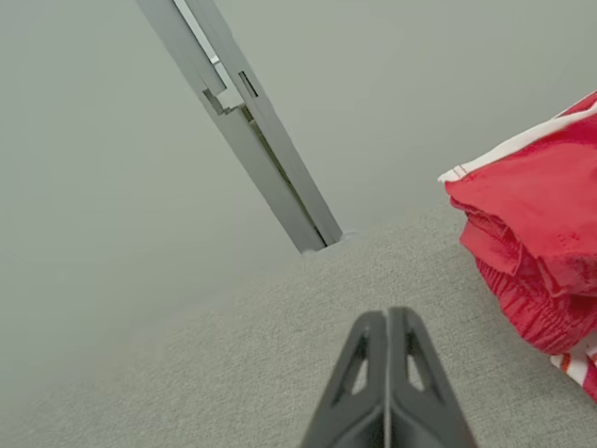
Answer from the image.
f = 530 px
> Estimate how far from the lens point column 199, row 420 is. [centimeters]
Approximately 33.7 cm.
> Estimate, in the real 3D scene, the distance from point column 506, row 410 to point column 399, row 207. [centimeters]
Approximately 55.7 cm.
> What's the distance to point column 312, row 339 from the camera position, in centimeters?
Roughly 34.9 cm.
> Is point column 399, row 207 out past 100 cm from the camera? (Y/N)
N
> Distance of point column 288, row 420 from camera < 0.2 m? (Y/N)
N
